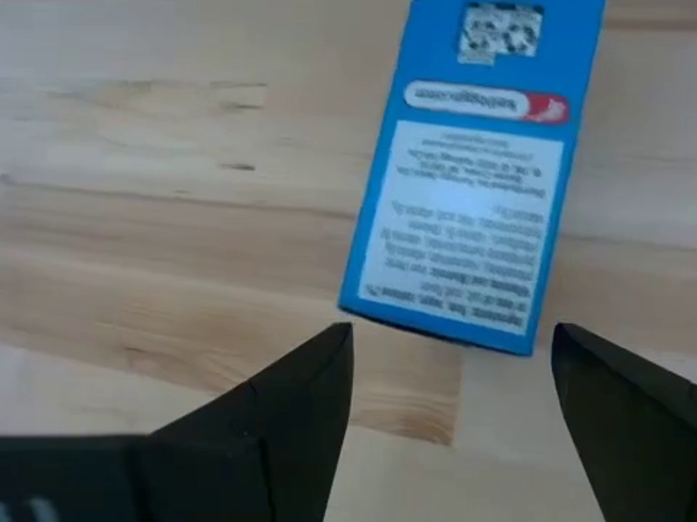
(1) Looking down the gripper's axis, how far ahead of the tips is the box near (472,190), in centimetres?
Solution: 0.6 centimetres.
